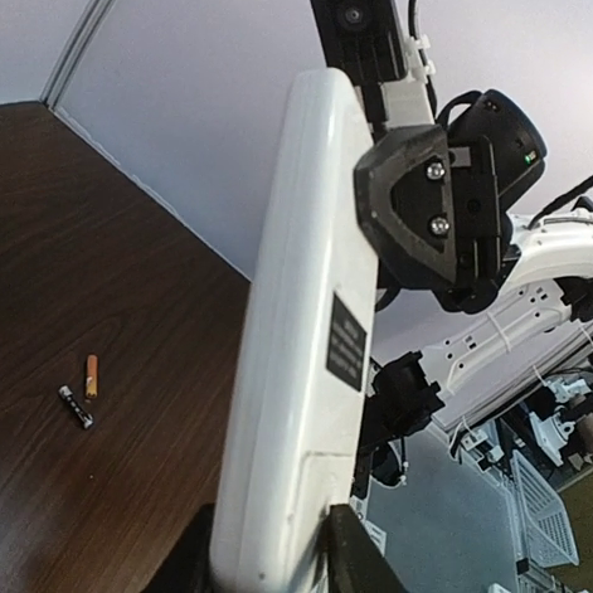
The black label near x=348, y=335 — depth? No need to be exact.

94 millimetres.

What two moves in the plane at right angles to the fingers would put the TCP in line with the black label near x=348, y=335? No need to be exact.

Right by 16 millimetres; up by 41 millimetres.

